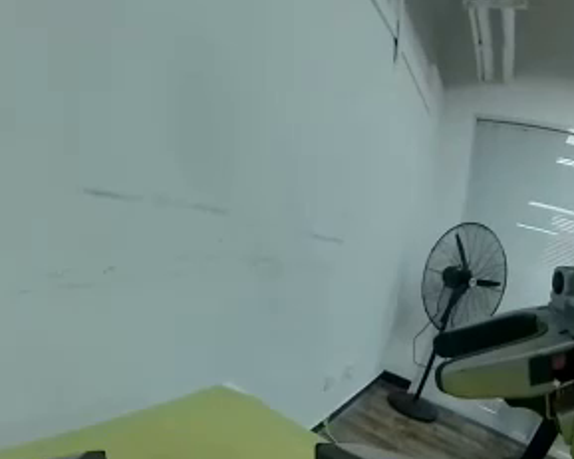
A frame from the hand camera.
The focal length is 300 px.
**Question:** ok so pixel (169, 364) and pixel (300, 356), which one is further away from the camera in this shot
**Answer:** Pixel (300, 356).

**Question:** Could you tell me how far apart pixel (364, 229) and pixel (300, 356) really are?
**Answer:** Somewhere around 65 cm.

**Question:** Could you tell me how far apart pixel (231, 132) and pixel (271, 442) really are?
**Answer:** ~61 cm

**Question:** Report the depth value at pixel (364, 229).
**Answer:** Pixel (364, 229) sits about 142 cm away.

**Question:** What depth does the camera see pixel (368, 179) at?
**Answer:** I'd say 138 cm.

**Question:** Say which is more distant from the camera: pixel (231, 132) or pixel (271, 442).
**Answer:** pixel (231, 132)

